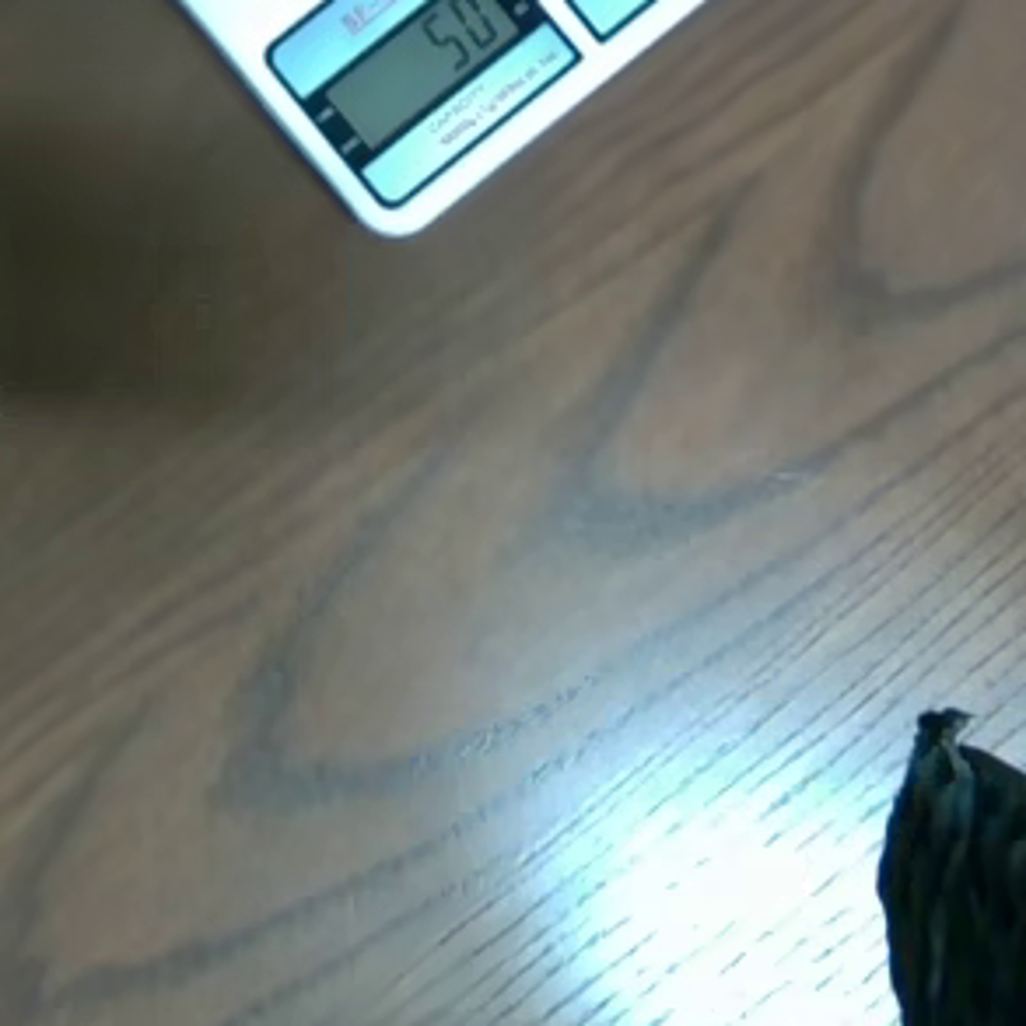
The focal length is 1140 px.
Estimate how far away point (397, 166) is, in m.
0.303
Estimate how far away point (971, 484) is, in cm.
30.4
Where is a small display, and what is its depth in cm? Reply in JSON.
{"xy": [460, 33], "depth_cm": 30.4}
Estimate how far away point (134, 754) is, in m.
0.308
